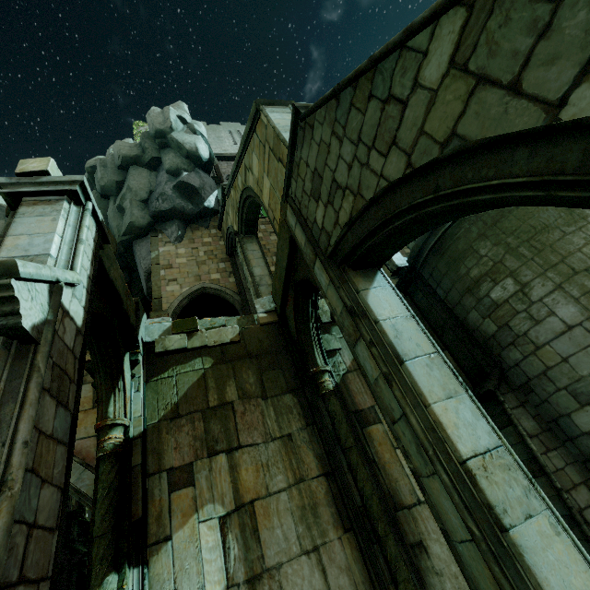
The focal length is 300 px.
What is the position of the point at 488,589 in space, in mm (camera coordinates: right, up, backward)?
(1557, -2375, -2379)

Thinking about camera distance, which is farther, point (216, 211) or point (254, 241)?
point (216, 211)

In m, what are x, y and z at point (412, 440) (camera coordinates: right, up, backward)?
(1.20, -1.49, -3.02)

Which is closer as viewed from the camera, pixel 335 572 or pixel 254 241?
pixel 335 572

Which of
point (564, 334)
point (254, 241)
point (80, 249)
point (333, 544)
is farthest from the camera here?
point (254, 241)

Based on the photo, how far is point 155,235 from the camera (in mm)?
17406

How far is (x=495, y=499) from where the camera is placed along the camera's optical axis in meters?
2.45

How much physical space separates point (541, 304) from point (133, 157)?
22490 mm

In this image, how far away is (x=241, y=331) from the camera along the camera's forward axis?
7.46 meters

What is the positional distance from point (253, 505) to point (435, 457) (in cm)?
381

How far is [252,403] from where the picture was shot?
6305mm

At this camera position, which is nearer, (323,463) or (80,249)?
(80,249)

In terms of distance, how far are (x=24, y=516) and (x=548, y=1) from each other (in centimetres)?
420

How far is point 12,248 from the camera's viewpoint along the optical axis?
311cm

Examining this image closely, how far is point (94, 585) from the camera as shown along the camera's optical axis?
12.9ft

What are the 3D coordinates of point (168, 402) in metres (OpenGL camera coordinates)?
(-2.62, -2.22, -6.09)

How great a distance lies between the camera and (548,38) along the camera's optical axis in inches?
59.2

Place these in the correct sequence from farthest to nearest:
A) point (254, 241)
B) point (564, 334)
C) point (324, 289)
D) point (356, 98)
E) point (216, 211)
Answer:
point (216, 211), point (254, 241), point (564, 334), point (324, 289), point (356, 98)

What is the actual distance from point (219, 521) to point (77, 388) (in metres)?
3.63

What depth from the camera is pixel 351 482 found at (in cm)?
522

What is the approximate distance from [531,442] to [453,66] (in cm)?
676

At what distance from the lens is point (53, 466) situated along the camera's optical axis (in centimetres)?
228

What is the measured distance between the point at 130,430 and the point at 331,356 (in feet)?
14.7
